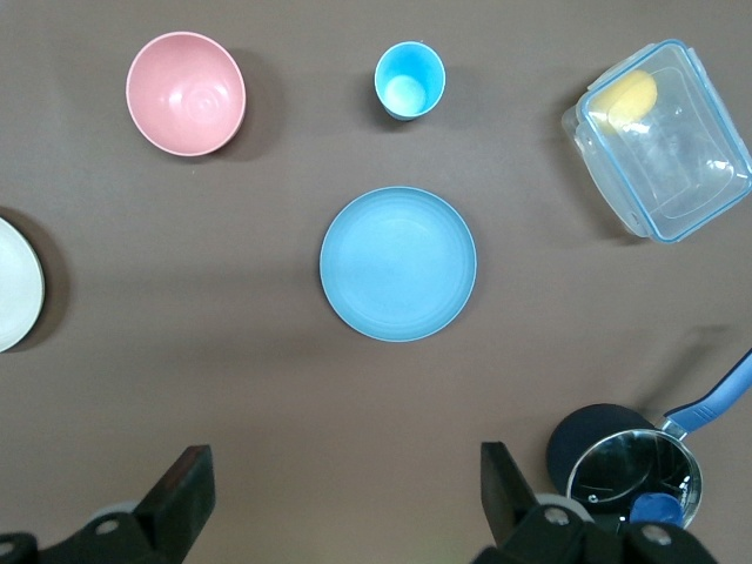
Find the left/right offset of the blue plate at (398, 264) relative to the tips of the gripper. I need it in cm. Answer in JSON. Count right as positive.
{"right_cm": 4.1}

Vertically, in the gripper's view, how far is the blue plate at (398, 264) from the jaws' center line? I need it in cm. Answer in JSON. Positive means down.
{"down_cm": -3.4}

If the gripper moves 30cm in the direction it points, is it still short of the blue plate at (398, 264), or not? Answer in JSON.
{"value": true}

